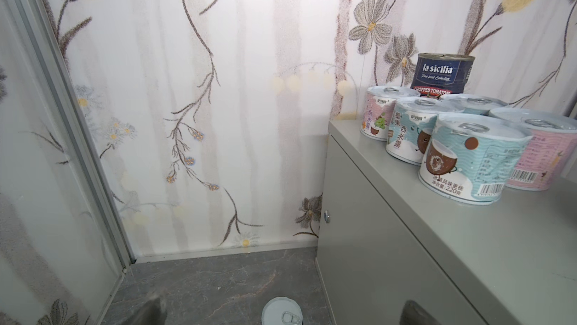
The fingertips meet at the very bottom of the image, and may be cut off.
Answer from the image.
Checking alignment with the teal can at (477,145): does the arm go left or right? right
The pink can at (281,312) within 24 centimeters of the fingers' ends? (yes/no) No
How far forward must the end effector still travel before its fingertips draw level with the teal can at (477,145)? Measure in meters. 0.131
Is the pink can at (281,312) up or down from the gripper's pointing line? down
